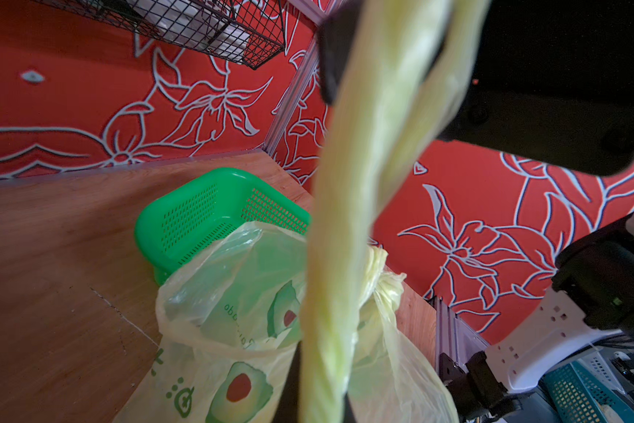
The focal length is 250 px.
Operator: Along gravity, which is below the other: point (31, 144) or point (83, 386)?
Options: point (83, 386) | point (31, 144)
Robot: point (83, 386)
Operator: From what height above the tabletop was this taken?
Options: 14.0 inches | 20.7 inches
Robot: 14.0 inches
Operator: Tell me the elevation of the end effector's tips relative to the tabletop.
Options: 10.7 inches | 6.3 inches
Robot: 10.7 inches
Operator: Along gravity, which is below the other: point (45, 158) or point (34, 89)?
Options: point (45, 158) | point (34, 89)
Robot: point (45, 158)
